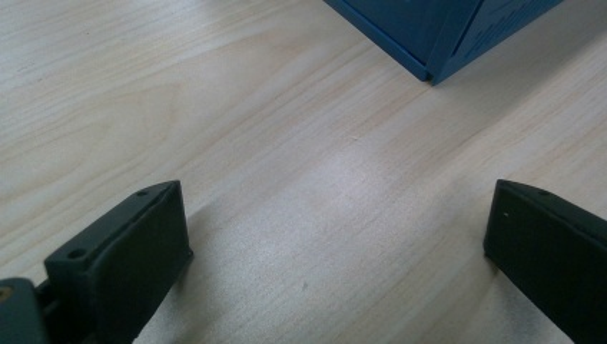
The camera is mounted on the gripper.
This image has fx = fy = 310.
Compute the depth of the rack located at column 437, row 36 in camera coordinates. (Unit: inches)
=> Around 4.5 in.
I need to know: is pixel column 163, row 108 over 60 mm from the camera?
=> Yes
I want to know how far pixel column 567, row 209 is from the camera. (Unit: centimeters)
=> Estimated at 6.9 cm.
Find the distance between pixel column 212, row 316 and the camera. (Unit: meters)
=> I'd say 0.092 m.
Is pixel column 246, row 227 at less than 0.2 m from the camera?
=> Yes
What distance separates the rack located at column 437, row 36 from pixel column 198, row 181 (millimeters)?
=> Roughly 102 mm in a straight line.
